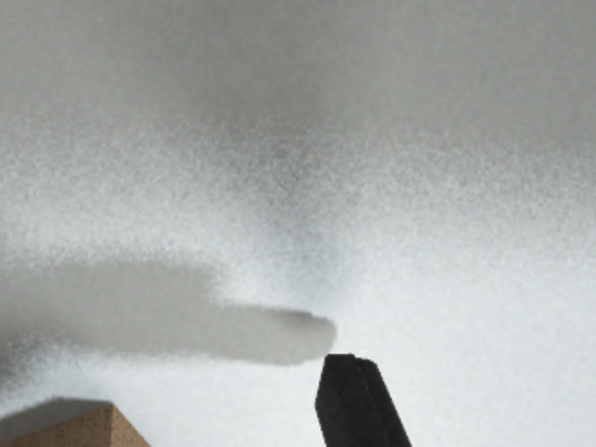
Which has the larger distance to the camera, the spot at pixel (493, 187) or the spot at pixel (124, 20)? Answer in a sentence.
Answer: Looking at the spot at pixel (493, 187) and the spot at pixel (124, 20), the one further back is the spot at pixel (493, 187).
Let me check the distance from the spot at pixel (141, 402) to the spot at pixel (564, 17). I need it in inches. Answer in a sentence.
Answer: The distance separating the spot at pixel (141, 402) and the spot at pixel (564, 17) is roughly 4.6 inches.
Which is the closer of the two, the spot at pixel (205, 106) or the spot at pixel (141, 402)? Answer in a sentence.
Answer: Between the spot at pixel (205, 106) and the spot at pixel (141, 402), the one closer to the camera is the spot at pixel (205, 106).
